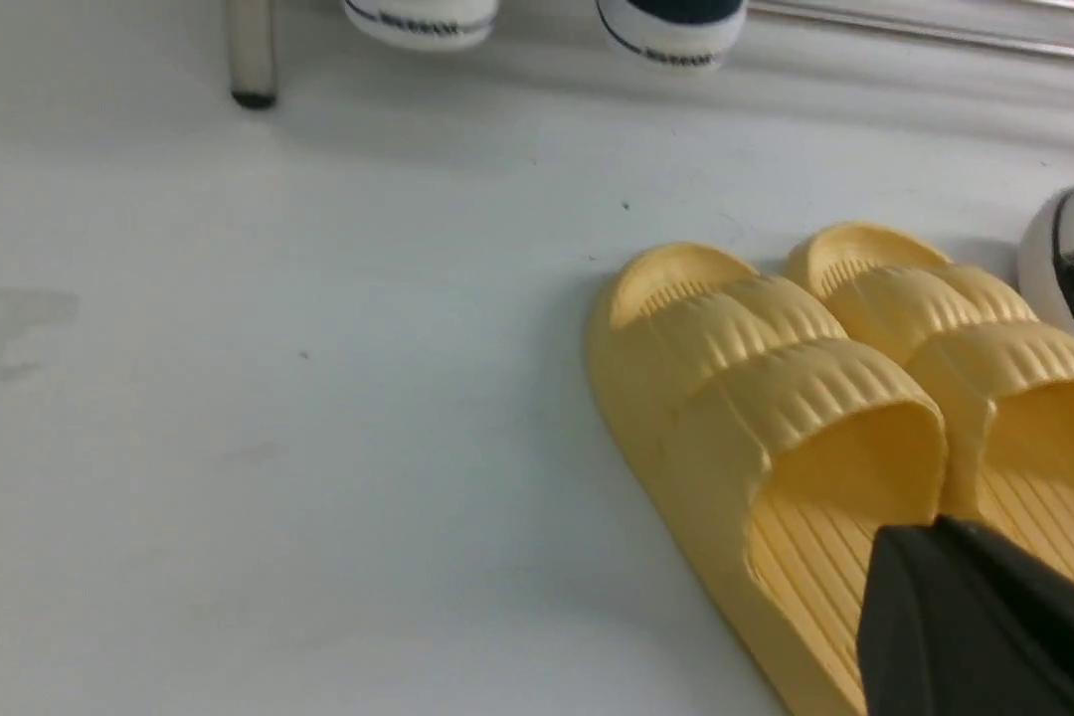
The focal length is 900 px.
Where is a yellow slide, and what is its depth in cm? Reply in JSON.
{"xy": [777, 429], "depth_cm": 30.2}
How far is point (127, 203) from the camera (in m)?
0.394
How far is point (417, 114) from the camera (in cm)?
47.4
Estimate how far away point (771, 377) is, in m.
0.316
